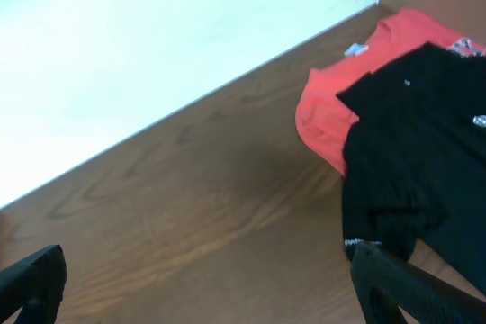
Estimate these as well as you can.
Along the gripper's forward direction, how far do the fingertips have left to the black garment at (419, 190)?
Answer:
About 28.7cm
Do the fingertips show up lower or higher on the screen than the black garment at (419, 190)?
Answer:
Lower
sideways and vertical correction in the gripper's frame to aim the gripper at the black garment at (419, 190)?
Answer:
Right 30.2cm / down 13.8cm
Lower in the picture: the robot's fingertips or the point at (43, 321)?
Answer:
The point at (43, 321)
